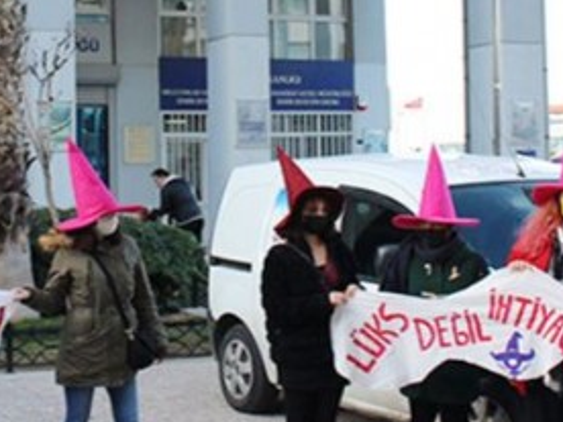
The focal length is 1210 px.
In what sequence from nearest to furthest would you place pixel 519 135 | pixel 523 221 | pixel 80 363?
pixel 80 363
pixel 523 221
pixel 519 135

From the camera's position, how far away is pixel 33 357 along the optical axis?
41.8 ft

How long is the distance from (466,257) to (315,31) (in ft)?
71.7

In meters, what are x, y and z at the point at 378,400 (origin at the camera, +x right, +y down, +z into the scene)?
(0.66, 1.30, 8.34)

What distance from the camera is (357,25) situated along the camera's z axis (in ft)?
94.1

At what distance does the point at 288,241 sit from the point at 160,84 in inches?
776

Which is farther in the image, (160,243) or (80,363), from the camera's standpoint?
(160,243)

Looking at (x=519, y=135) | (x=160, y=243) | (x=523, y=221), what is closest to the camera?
(x=523, y=221)

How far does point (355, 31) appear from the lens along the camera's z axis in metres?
28.7

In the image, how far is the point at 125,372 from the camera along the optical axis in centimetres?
677

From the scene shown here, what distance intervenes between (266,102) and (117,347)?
14.1 m

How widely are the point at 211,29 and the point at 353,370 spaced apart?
14.8 metres

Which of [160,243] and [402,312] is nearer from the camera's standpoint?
[402,312]

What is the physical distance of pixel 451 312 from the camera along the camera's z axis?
7.02 meters

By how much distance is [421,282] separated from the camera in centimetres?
714

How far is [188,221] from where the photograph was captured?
1909 centimetres

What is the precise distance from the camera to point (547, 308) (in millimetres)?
6771

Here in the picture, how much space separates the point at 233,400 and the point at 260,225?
156cm

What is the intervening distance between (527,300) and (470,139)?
18.8m

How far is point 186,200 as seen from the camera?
19199 mm

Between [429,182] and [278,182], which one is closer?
[429,182]

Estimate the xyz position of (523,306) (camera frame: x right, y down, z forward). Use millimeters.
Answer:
(1346, 536, 6846)

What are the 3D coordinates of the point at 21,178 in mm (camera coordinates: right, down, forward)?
(-3362, -423, 15508)
